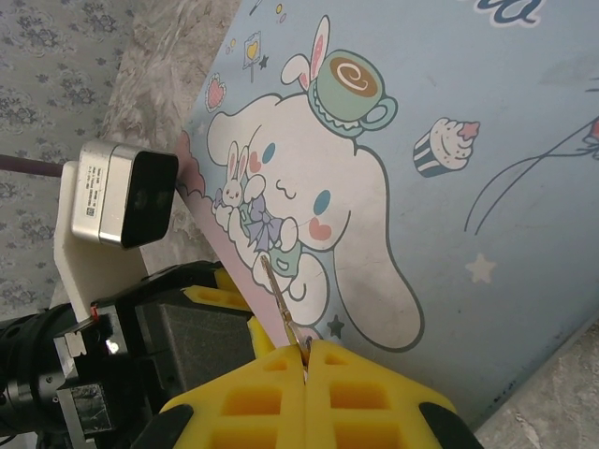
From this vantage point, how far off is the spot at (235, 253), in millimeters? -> 138 millimeters
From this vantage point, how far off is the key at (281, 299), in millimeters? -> 115 millimeters
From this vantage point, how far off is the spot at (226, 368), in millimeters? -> 134 millimeters
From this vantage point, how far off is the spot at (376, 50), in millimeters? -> 105 millimeters
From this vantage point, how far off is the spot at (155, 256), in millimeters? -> 347 millimeters
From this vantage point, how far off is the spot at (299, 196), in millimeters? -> 118 millimeters
